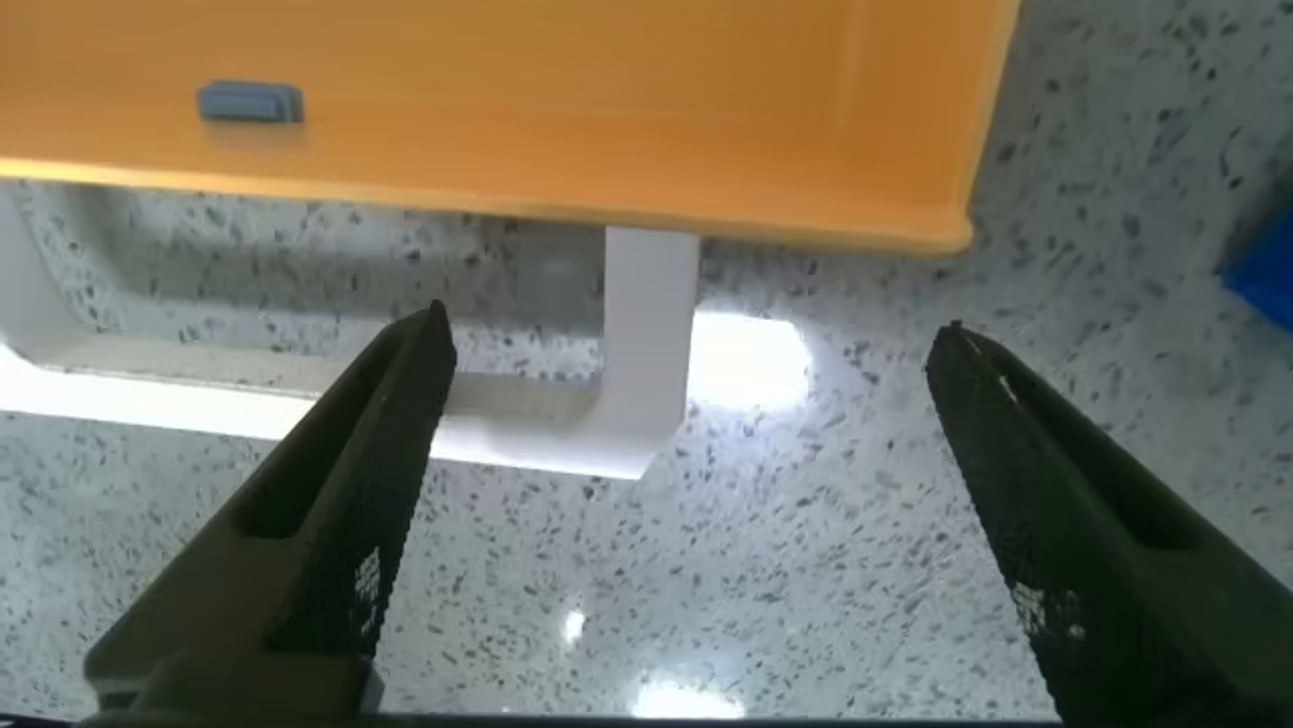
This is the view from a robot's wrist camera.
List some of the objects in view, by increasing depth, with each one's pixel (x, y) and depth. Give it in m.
1. blue object: [223, 98], 0.115 m
2. blue object: [1263, 276], 0.119 m
3. white plastic frame: [51, 362], 0.130 m

